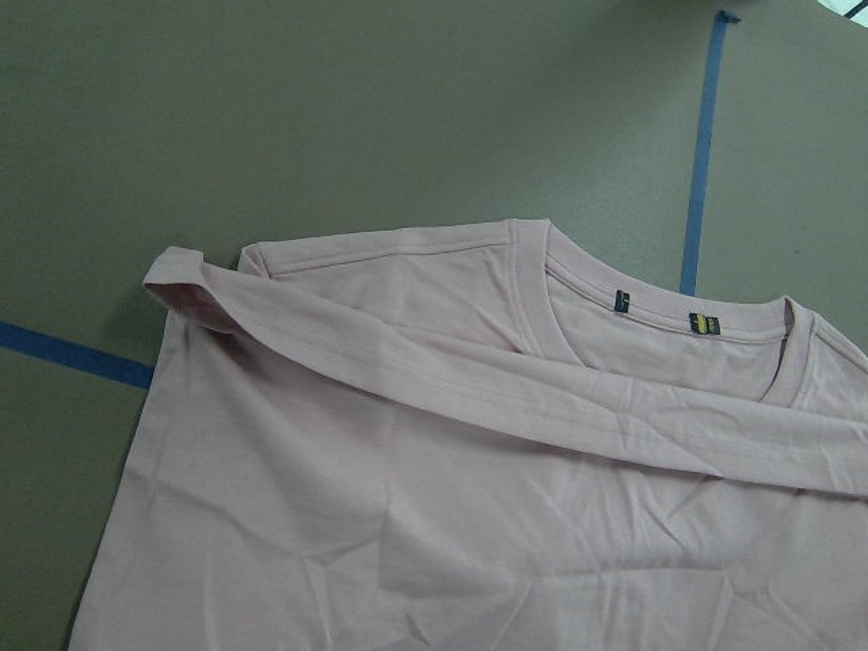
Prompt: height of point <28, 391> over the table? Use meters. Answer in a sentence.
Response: Measured up from the table, point <28, 391> is at 0.000 m.

